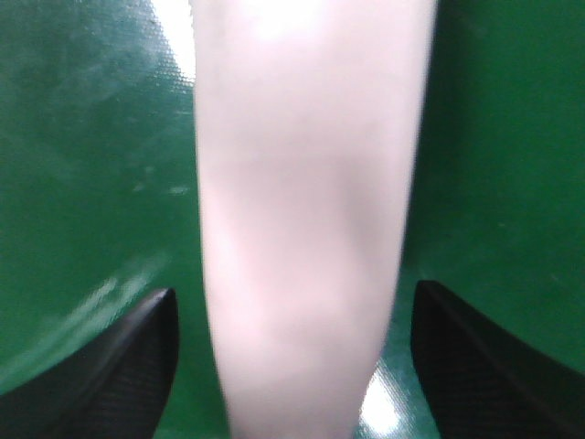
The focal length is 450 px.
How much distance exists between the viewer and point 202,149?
0.09m

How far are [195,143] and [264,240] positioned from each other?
0.194ft

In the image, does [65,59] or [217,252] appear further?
[65,59]

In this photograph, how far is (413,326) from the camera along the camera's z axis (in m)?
0.12

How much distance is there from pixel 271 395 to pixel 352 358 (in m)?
0.02

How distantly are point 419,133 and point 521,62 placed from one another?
0.03 m

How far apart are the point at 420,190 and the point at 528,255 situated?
40 mm

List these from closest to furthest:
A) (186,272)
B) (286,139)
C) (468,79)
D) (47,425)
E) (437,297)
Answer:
(47,425)
(286,139)
(437,297)
(468,79)
(186,272)

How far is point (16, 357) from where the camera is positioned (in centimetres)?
16.6

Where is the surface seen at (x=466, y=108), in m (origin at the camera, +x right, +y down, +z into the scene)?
(0.051, -0.028, 0.133)

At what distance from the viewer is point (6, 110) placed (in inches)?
5.51

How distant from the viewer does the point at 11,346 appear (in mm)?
165

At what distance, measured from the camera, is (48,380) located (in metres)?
0.08

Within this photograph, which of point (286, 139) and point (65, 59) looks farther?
point (65, 59)

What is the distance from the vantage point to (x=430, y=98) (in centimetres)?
13.3

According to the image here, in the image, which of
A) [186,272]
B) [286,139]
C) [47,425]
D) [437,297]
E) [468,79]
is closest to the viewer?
[47,425]

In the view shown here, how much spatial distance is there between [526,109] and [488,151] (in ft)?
0.05

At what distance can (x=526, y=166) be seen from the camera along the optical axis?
137mm

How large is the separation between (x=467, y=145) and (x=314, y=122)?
7.0 cm

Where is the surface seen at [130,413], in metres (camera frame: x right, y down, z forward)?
(-0.032, 0.041, 0.089)

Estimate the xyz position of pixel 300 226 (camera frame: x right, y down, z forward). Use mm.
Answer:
(2, 4, 90)

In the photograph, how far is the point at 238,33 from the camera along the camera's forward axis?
8.2 centimetres
